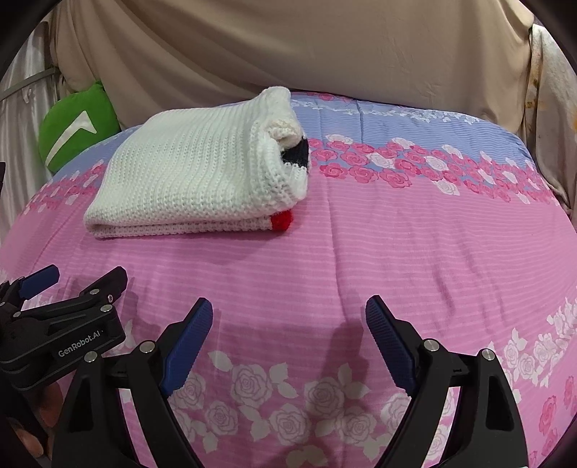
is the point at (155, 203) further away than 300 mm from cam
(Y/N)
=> N
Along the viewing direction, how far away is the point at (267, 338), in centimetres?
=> Approximately 12.4 cm
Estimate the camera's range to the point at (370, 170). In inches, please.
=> Approximately 9.5 in
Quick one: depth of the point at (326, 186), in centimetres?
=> Approximately 22.0 cm
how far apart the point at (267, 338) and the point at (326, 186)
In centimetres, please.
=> Approximately 15.8 cm
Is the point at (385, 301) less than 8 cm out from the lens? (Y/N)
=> N
